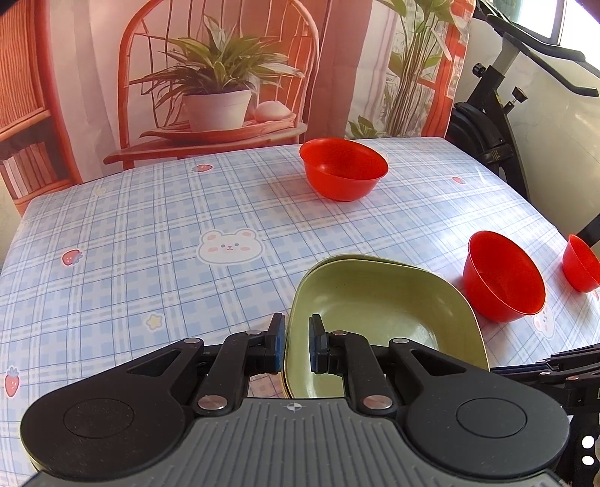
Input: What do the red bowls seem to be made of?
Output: They seem to be made of plastic.
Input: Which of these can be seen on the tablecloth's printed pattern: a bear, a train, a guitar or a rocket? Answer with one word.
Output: Bear
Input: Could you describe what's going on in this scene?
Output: A black gripper is reaching over a table covered with a blue and white checked cloth, with its jaws at a green dish. Several red bowls sit around the dish. Behind the table are a printed backdrop showing a potted plant on a chair and part of an exercise bike.
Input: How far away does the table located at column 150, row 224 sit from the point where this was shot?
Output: about 29.3 cm
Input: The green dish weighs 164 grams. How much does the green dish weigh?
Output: 164 grams
